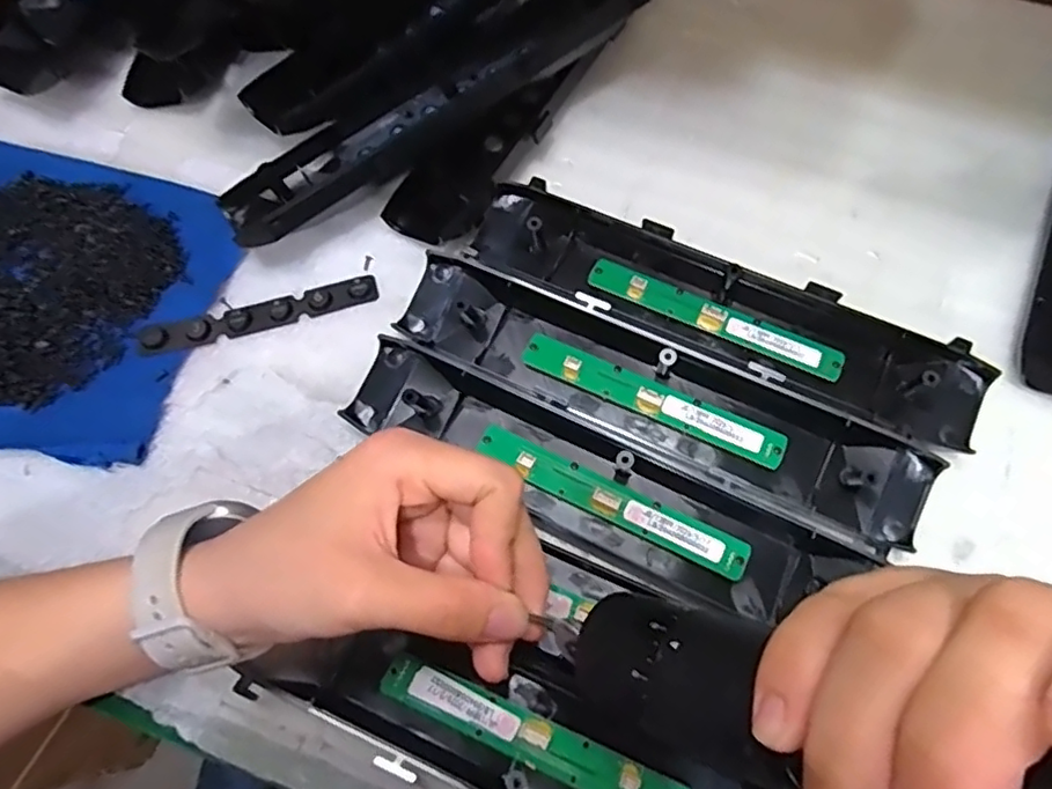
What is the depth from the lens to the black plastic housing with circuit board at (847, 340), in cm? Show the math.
Edge pixels: (483, 217), (978, 407)
Real span parallel to the image plane ≈ 28.0 cm
Span in pixels = √((978 - 483)² + (407 - 217)²) = 530 px
Focal length ≈ 670 px
Depth = focal length × real span / span in pixels = 670 × 28.0 / 530 = 35.4 cm
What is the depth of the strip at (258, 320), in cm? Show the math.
Edge pixels: (137, 344), (377, 289)
Real span parallel to the image plane ≈ 13.4 cm
Span in pixels = √((377 - 137)² + (344 - 289)²) = 246 px
Depth = focal length × real span / span in pixels = 670 × 13.4 / 246 = 36.5 cm
